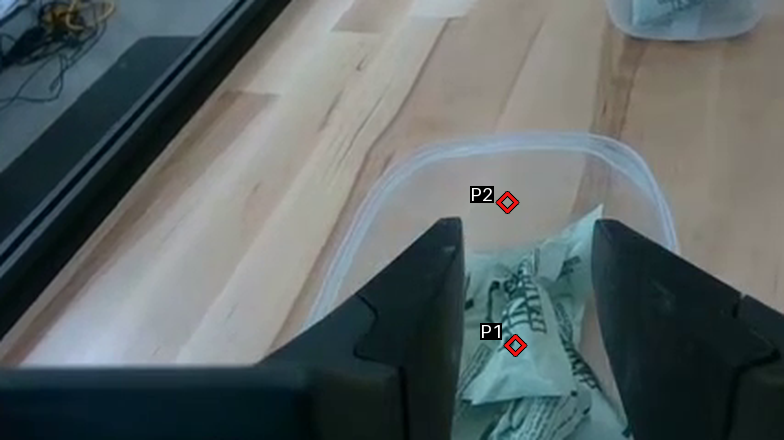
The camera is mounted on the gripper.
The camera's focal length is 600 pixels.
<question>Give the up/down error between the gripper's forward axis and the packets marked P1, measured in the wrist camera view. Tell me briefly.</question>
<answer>0.046 m down in the tool frame.</answer>
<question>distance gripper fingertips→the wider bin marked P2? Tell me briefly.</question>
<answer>That's about 0.124 m.</answer>
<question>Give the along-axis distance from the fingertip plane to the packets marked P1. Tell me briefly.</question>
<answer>Approximately 0.029 m.</answer>
